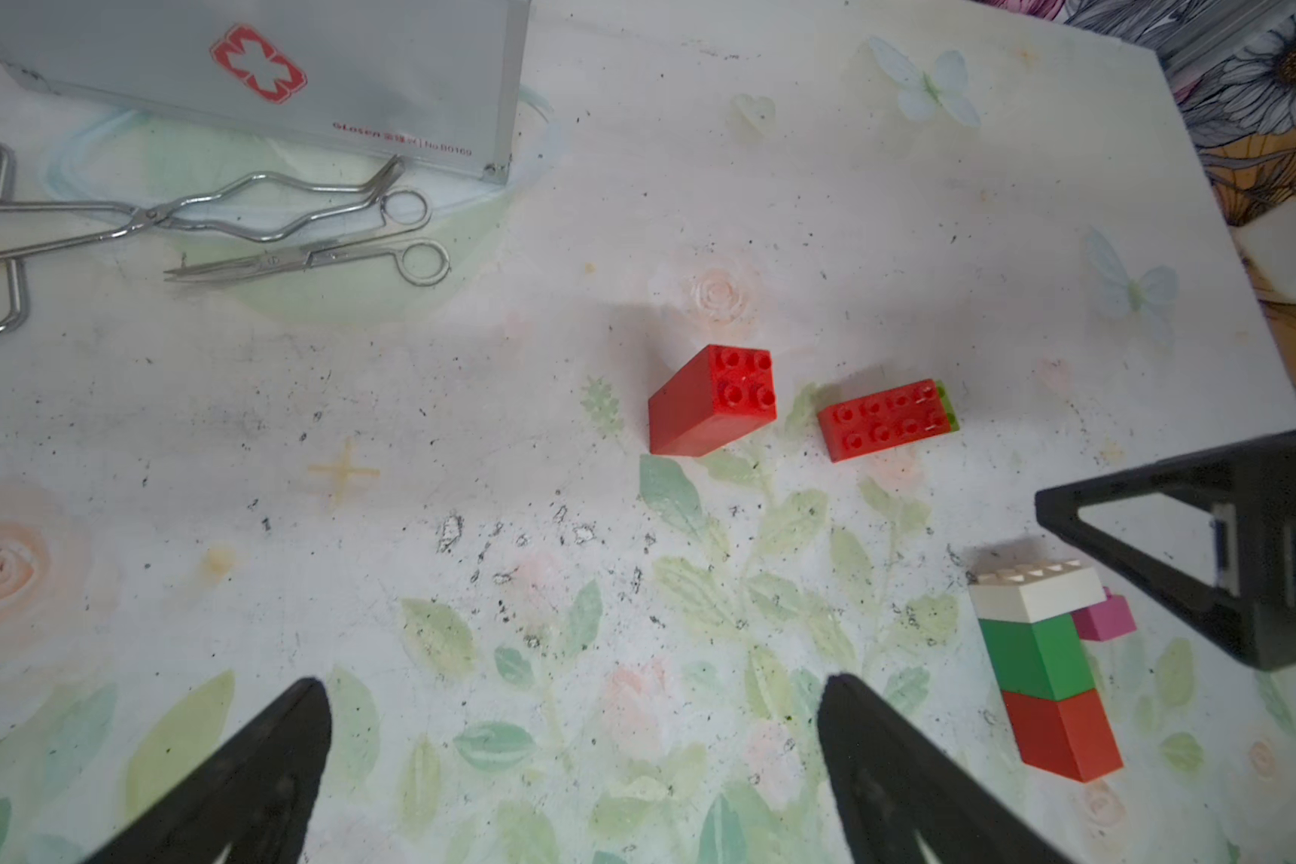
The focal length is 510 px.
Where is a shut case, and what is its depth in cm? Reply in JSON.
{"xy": [383, 87], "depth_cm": 25.3}
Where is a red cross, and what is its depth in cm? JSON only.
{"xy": [259, 63], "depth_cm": 24.3}
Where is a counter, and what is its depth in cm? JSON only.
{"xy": [343, 453], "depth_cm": 25.5}
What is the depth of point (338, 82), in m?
0.251
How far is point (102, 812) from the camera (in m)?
0.199
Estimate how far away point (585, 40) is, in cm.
36.6
